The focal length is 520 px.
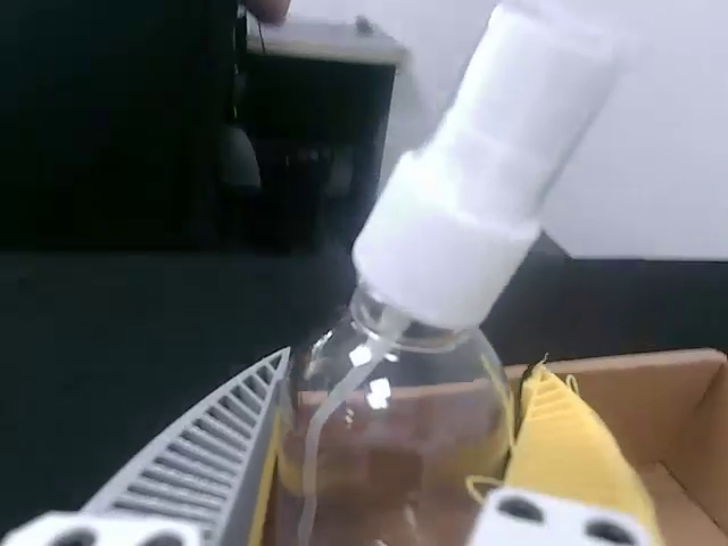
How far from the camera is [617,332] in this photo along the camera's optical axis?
13.09 inches

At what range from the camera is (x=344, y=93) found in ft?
4.84

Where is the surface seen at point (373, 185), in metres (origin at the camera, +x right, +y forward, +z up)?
(0.069, 1.609, 0.252)

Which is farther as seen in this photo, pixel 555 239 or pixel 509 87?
pixel 555 239

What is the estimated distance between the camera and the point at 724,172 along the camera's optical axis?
2.369 ft

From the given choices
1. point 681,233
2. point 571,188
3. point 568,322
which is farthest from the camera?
point 571,188

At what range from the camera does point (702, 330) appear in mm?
346

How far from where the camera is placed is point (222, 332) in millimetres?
315

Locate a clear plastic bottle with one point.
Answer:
[398,421]

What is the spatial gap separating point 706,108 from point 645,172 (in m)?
0.14

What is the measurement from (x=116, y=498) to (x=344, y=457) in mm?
38

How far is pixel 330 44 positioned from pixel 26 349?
120.2 cm

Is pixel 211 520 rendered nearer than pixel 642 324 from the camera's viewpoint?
Yes

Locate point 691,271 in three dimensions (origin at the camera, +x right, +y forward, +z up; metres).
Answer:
(0.264, 0.404, -0.003)

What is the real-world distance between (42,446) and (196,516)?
0.20 m

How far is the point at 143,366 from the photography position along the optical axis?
279mm

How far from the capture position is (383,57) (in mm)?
1374

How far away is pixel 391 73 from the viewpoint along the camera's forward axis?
4.685ft
